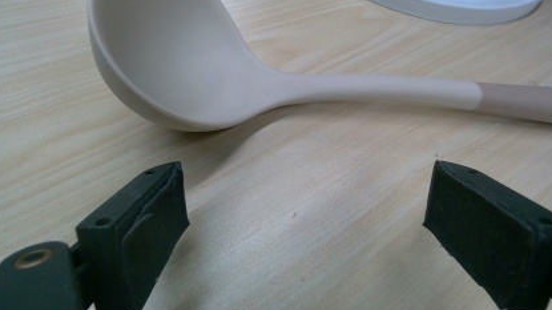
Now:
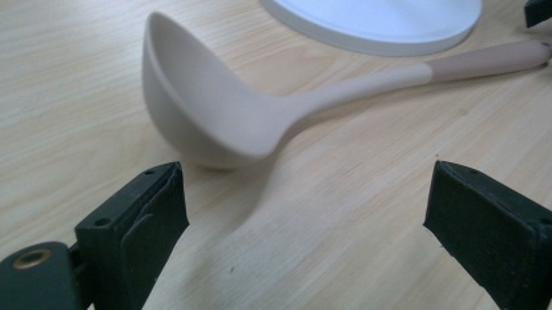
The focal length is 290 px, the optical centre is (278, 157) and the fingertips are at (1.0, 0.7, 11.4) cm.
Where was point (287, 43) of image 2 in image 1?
[344, 3]
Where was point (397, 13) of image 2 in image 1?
out of view
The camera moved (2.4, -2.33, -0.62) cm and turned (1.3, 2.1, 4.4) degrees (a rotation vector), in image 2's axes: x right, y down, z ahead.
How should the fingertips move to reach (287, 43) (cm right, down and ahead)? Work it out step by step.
In image 1: (344, 3)
Lens distortion: small
Without the rotation = (344, 3) rotated by (-1.3, -2.1, -4.4) degrees = (321, 8)
Shift in y = 8 - 43 = -35 px
Pixels from centre = 8 - 157 = -149 px
Depth = (focal length * move down - pixels from centre * move ahead) / shift = (290 * (-2.33) - (-149) * (-0.62)) / (-35) = (-675.7 - 92.38) / (-35) = -768.08 / (-35) = 21.9 cm
Right of the camera = (x - centre x) * depth / focal length = (287 - 278) * 21.9 / 290 = 0.7 cm
Down from the camera = (y - centre y) * depth / focal length = (43 - 157) * 21.9 / 290 = -8.6 cm
Offset = (right, down, depth) - fingertips = (0.7, -8.6, 21.9) - (1.0, 0.7, 11.4) = (-0.3, -9.3, 10.5) cm
Would the fingertips close on that exact spot? no
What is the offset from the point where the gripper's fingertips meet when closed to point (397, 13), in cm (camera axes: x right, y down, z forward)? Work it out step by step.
In image 1: out of view, so can't triangulate
Estimated depth: about 23.1 cm
Right of the camera = (x - centre x) * depth / focal length = (397 - 278) * 23.1 / 290 = 9.5 cm
Down from the camera = (y - centre y) * depth / focal length = (13 - 157) * 23.1 / 290 = -11.5 cm
Offset = (right, down, depth) - fingertips = (9.5, -11.5, 23.1) - (1.0, 0.7, 11.4) = (8.5, -12.2, 11.7) cm
Would the fingertips close on that exact spot? no
